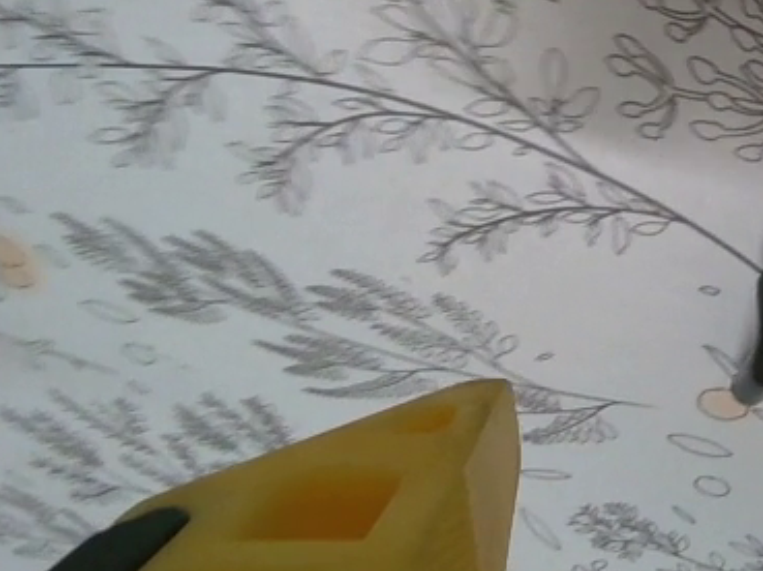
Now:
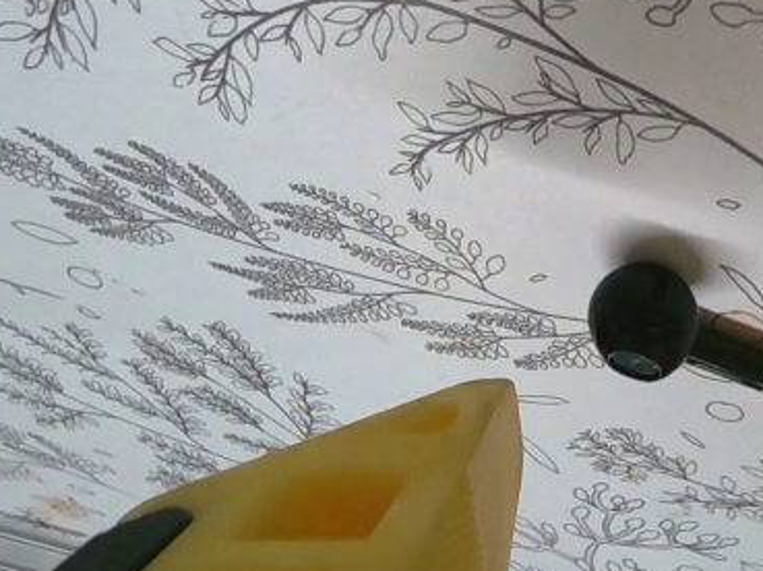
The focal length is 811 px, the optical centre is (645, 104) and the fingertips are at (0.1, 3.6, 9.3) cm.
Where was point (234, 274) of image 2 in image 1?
[274, 351]
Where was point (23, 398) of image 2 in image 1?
[63, 472]
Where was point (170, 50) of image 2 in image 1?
[242, 153]
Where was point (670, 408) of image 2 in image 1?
[663, 483]
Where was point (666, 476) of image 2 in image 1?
[660, 553]
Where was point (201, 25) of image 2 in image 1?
[270, 133]
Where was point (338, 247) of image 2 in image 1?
[370, 327]
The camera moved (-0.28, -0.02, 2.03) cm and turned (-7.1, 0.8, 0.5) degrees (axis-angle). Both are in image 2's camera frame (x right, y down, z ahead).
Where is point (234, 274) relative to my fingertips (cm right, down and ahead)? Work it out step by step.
In image 1: (274, 351)
Lens distortion: small
Without the rotation = (274, 351) rotated by (7.1, -0.8, -0.5) degrees = (273, 249)
Parallax in x = 273 − 234 = 39 px
Pixels from centre = 273 − 645 = -372 px
Depth = (focal length × move right − pixels from centre × move ahead) ÷ parallax = (811 × (-0.28) − (-372) × 2.03) ÷ 39 = (-227.08 − (-755.16)) ÷ 39 = 528.08 ÷ 39 = 13.5 cm
Right of the camera = (x − centre x) × depth ÷ focal length = (234 − 645) × 13.5 ÷ 811 = -6.8 cm
Down from the camera = (y − centre y) × depth ÷ focal length = (274 − 104) × 13.5 ÷ 811 = 2.8 cm
Offset = (right, down, depth) − fingertips = (-6.8, 2.8, 13.5) − (0.1, 3.6, 9.3) = (-6.9, -0.8, 4.2) cm
Would the fingertips close on that exact spot? no
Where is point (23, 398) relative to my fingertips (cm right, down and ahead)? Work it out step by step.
In image 1: (63, 472)
Lens distortion: small
Without the rotation = (63, 472) rotated by (7.1, -0.8, -0.5) degrees = (76, 364)
Parallax in x = 76 − 23 = 53 px
Pixels from centre = 76 − 645 = -569 px
Depth = (focal length × move right − pixels from centre × move ahead) ÷ parallax = (811 × (-0.28) − (-569) × 2.03) ÷ 53 = (-227.08 − (-1155.07)) ÷ 53 = 927.99 ÷ 53 = 17.5 cm
Right of the camera ≈ -13.6 cm
Down from the camera ≈ 6.5 cm
Offset = (right, down, depth) − fingertips = (-13.6, 6.5, 17.5) − (0.1, 3.6, 9.3) = (-13.7, 2.9, 8.2) cm
Would the fingertips close on that exact spot? no
